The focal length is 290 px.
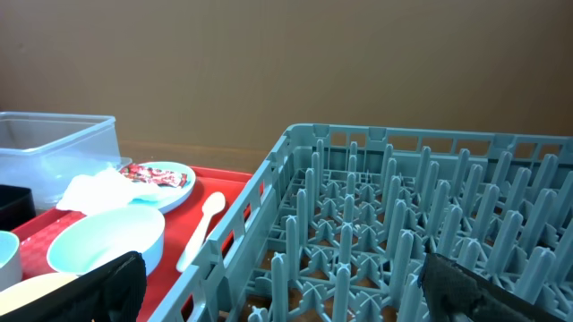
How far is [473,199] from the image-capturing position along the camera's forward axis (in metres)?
0.40

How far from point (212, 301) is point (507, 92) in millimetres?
576

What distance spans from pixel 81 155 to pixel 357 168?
0.49 meters

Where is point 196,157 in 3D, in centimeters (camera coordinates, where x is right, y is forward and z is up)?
(-19.3, 64.5, 0.5)

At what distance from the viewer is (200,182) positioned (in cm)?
53.0

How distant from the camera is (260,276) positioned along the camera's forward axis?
0.32 m

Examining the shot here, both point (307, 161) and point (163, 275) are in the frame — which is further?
point (307, 161)

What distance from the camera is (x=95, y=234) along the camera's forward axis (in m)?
0.36

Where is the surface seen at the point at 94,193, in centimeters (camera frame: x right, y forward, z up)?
(-28.7, 43.7, -5.1)

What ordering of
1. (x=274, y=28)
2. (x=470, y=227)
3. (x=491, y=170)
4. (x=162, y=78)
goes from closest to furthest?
(x=470, y=227) → (x=491, y=170) → (x=274, y=28) → (x=162, y=78)

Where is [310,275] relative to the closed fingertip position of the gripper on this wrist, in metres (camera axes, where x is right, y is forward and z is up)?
(0.029, 0.224, -0.092)

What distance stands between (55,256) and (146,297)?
0.349 feet

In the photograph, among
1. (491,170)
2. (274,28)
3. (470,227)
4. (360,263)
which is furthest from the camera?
(274,28)

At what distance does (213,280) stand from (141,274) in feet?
0.53

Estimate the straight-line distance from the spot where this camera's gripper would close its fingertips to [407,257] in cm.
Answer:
21.5

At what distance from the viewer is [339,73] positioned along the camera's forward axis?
0.56m

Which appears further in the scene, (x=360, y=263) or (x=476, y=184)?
(x=476, y=184)

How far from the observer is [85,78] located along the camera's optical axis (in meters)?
0.71

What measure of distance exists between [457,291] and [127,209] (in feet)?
1.29

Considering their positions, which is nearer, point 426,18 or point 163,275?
point 163,275

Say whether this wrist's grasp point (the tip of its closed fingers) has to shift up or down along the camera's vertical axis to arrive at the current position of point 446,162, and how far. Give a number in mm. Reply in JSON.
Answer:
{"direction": "up", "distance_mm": 31}

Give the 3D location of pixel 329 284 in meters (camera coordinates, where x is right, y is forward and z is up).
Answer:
(0.048, 0.302, -0.130)

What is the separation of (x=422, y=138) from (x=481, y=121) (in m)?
0.16

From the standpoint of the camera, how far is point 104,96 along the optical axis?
722mm

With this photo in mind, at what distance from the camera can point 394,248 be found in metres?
0.33

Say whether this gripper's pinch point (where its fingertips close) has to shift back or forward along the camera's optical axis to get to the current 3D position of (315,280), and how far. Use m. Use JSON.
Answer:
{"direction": "forward", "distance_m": 0.211}

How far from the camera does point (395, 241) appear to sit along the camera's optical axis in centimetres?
32.1
